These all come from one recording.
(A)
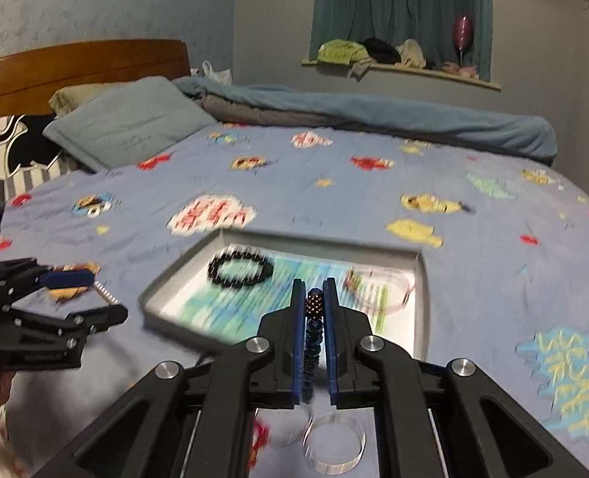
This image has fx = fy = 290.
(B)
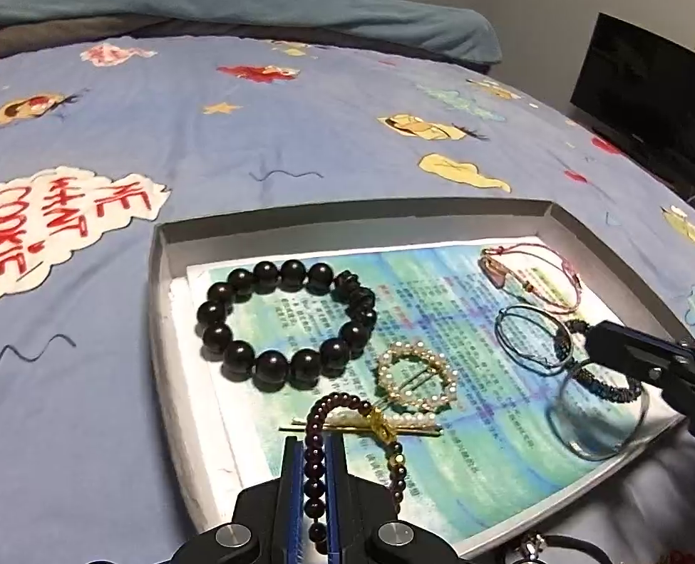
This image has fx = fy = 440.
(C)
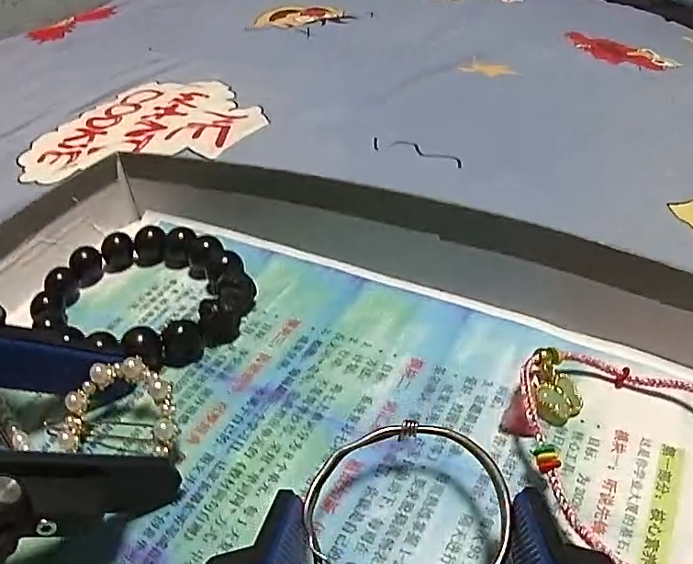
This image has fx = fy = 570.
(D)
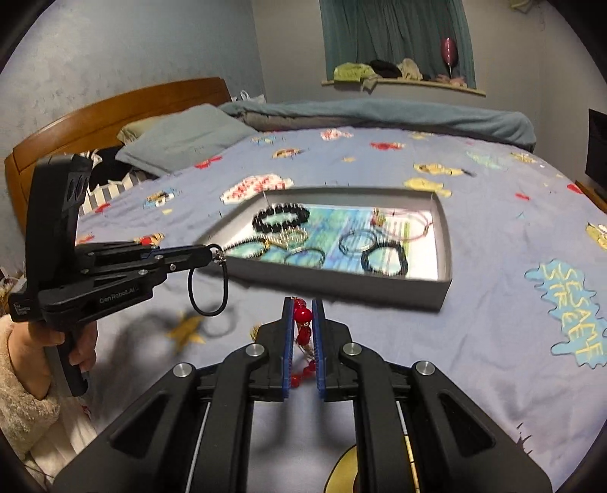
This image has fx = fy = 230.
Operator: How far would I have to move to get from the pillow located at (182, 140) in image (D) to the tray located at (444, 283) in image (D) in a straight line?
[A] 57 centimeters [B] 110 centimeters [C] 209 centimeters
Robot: [B]
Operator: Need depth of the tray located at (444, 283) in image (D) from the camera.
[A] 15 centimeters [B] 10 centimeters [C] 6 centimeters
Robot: [A]
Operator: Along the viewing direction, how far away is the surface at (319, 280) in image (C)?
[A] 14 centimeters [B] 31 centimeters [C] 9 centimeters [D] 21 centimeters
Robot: [D]
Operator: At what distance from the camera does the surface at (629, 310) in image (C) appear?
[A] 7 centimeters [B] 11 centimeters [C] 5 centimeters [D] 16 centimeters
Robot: [D]
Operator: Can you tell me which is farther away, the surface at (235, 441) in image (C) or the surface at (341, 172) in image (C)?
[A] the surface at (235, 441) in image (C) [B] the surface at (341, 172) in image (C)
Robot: [B]
